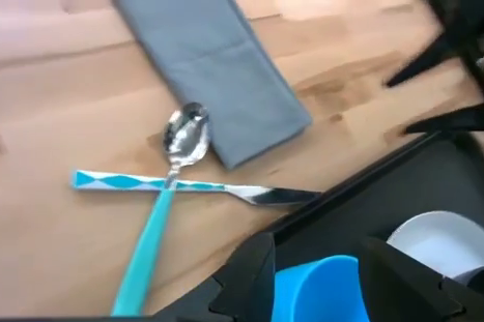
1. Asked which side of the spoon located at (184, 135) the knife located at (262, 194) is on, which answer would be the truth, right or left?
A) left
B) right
B)
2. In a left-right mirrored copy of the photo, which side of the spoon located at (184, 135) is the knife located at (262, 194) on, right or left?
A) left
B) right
A)
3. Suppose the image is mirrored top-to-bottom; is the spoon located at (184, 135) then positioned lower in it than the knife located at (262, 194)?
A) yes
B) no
A)
